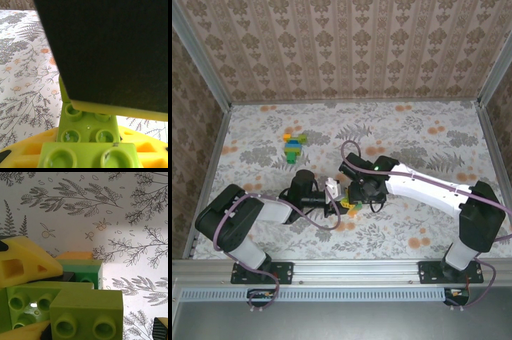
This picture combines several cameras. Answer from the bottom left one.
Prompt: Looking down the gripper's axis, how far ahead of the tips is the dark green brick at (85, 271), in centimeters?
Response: About 3 centimeters.

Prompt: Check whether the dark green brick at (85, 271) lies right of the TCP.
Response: No.

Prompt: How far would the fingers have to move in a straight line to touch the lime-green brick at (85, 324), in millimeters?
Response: About 23 millimeters.

